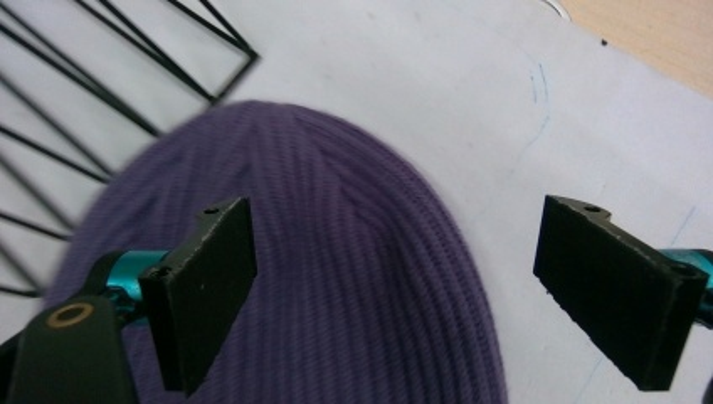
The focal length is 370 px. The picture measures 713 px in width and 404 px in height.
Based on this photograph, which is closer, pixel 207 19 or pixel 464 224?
pixel 464 224

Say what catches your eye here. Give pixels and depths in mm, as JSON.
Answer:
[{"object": "beanie", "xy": [337, 253], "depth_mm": 154}]

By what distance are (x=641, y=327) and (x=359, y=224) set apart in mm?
102

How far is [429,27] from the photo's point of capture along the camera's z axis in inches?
7.49

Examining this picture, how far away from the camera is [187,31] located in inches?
8.02

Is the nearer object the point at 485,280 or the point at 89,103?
the point at 485,280

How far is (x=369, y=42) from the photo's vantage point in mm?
192

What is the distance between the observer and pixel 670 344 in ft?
0.216

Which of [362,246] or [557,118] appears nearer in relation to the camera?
[362,246]

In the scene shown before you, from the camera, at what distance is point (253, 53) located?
196 mm

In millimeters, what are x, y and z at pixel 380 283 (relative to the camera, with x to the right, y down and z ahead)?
(10, 33, 149)

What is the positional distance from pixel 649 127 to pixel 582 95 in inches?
1.29

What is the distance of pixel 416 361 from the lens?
0.139 metres

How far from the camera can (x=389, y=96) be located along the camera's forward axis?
18.4cm

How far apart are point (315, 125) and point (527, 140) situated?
0.327 feet

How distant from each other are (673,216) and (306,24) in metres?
0.199

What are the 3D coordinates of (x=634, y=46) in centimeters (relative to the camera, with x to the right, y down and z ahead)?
(14.8, -8.3, 19.4)

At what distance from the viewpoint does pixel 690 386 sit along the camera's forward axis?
0.476ft
